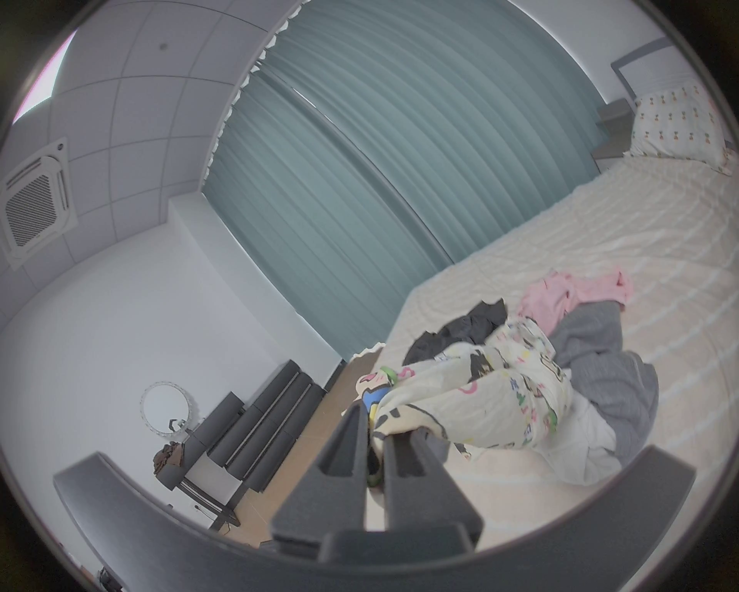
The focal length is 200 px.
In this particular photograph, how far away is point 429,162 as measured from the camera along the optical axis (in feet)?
3.578

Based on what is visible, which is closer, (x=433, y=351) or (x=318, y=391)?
(x=433, y=351)

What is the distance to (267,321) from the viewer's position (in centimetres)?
194.4

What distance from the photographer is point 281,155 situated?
54.41 inches

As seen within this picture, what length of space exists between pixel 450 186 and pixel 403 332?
0.953 meters

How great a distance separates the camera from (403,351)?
2.680 ft

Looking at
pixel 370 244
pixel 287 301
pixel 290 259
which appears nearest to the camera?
pixel 370 244

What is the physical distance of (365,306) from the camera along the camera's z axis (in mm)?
1837

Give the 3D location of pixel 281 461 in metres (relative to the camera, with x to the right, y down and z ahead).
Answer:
(-0.779, 1.479, 1.370)

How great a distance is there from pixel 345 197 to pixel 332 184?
14.6 cm

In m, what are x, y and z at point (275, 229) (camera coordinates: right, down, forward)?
(-0.913, -0.648, 1.779)

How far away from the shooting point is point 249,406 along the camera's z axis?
1.489 metres

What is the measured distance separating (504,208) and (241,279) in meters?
2.433

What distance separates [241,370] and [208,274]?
43.56 inches

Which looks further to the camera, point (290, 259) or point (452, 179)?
point (290, 259)

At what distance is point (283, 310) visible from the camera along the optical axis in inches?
83.73

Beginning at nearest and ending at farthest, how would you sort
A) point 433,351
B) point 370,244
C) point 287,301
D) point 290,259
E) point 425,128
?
point 433,351
point 425,128
point 370,244
point 290,259
point 287,301

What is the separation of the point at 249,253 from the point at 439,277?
2.044 meters

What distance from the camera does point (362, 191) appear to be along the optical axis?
1.336m

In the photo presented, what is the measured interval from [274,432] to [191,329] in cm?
132.0

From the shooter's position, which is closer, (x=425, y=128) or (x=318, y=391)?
(x=425, y=128)

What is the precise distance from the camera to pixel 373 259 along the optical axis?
5.158 feet

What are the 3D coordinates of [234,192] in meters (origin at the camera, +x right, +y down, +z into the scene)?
(-1.444, -1.110, 1.737)
